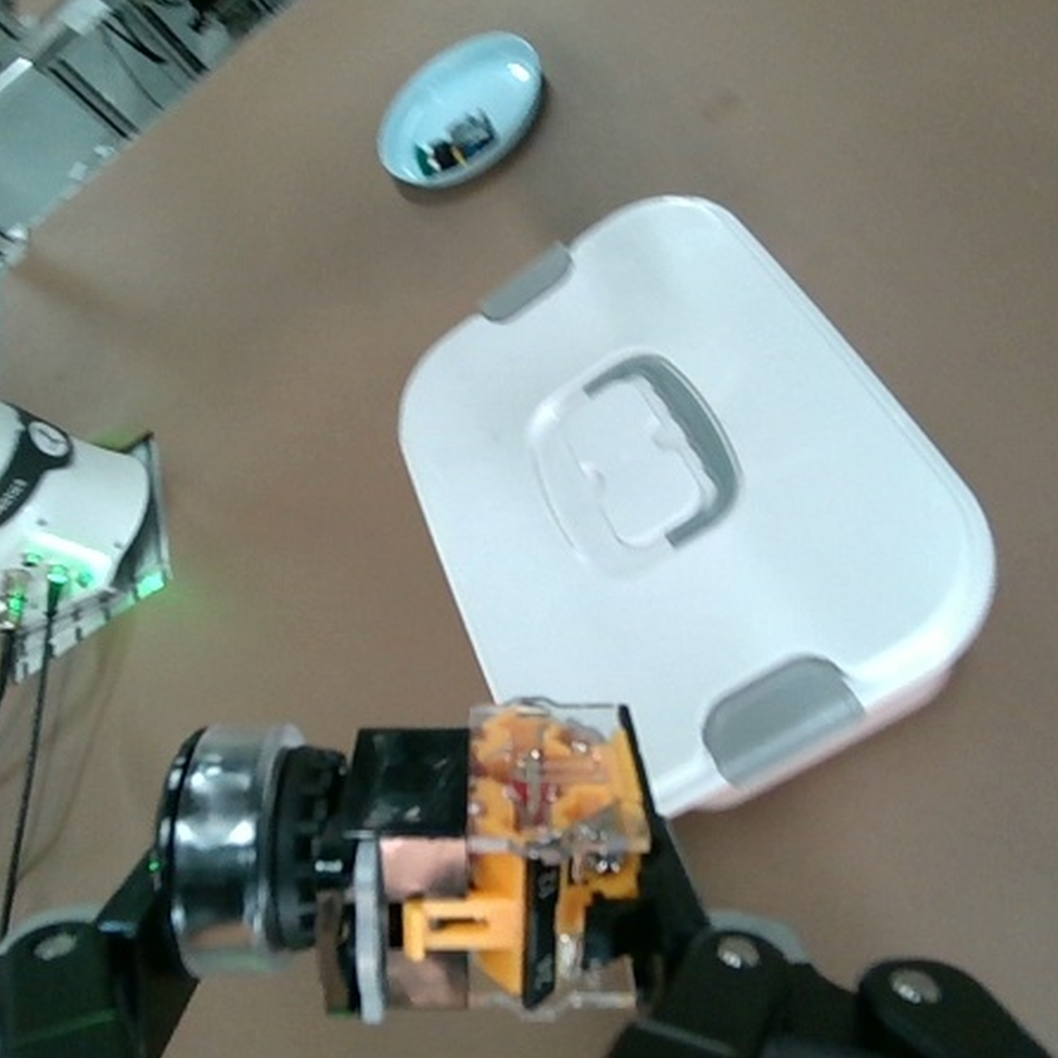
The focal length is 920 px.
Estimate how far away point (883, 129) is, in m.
0.671
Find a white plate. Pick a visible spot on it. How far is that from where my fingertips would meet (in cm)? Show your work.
Where the fingertips would meet: pixel (429, 855), depth ≈ 16.4 cm
White plate: pixel (487, 77), depth ≈ 91.6 cm
Ahead = object depth − fingertip depth = 91.6 − 16.4 = 75.2 cm
Right of the fingertips ≈ 0.9 cm
Down from the fingertips ≈ -50.5 cm
Straight-line distance = √(ahead² + right² + down²) = √(75.2² + 0.9² + (-50.5)²) = 90.6 cm
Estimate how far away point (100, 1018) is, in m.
0.093
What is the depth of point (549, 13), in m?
0.933
